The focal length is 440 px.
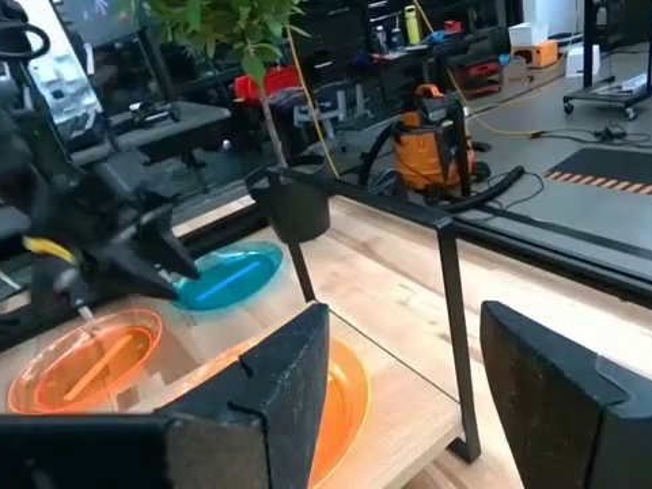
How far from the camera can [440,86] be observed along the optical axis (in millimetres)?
3277

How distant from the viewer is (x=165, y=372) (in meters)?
0.46

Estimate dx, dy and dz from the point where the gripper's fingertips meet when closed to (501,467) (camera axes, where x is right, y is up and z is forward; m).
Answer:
(0.093, -0.126, 0.169)

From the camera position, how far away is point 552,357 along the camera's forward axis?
72 mm

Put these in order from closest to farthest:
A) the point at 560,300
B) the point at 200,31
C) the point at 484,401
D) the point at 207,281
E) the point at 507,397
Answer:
the point at 507,397 < the point at 484,401 < the point at 560,300 < the point at 200,31 < the point at 207,281

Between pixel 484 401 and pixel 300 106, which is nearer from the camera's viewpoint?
pixel 484 401

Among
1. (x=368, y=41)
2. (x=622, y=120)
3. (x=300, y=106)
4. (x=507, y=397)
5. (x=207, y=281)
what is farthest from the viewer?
(x=622, y=120)

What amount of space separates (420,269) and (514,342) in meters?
0.43

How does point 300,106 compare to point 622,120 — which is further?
point 622,120

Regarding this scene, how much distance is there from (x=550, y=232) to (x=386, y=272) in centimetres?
192.0

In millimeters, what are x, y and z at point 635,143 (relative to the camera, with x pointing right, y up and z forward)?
(2059, 677, 2763)

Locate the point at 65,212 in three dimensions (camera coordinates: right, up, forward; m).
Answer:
(-0.226, 0.028, 0.408)

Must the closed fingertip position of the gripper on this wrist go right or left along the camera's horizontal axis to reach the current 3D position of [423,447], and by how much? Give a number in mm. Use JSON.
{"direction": "right", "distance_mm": 36}

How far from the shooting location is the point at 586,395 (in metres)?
0.06

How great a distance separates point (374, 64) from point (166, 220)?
2470 mm

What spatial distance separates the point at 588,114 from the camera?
11.246 ft

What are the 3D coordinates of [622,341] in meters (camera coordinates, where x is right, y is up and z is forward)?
(0.238, -0.078, 0.333)

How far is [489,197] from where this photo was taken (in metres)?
2.60

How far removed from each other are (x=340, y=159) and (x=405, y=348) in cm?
327.5

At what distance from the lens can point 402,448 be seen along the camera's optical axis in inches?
10.10

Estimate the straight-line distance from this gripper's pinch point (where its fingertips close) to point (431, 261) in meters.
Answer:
0.42

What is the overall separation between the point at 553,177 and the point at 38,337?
9.129 ft

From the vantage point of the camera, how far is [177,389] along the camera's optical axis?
359 mm

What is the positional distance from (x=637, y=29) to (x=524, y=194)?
8.111 ft

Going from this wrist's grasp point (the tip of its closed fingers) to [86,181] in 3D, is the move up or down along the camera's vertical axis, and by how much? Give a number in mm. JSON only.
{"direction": "up", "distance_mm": 74}

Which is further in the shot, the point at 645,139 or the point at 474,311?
the point at 645,139

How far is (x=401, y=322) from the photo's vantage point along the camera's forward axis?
433 millimetres
